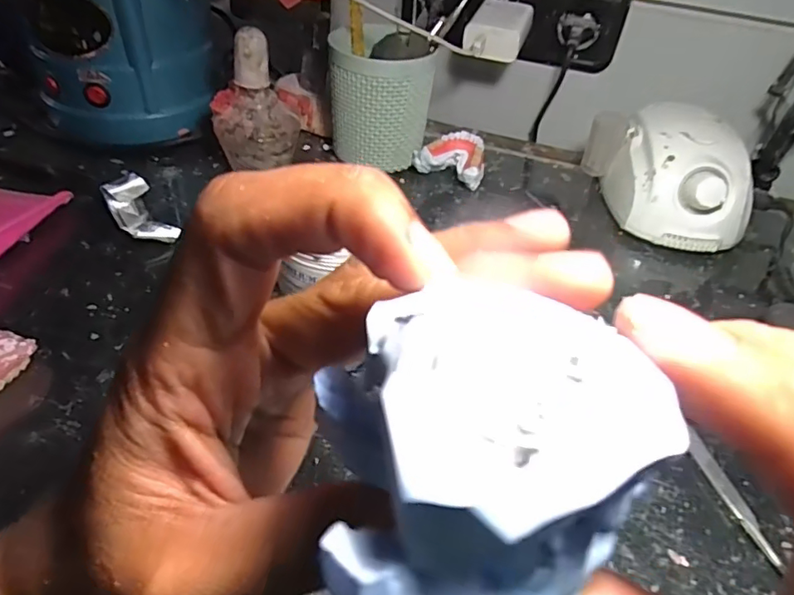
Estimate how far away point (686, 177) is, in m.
0.44
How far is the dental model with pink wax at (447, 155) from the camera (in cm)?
51.7
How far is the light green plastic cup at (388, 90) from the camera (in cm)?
50.3
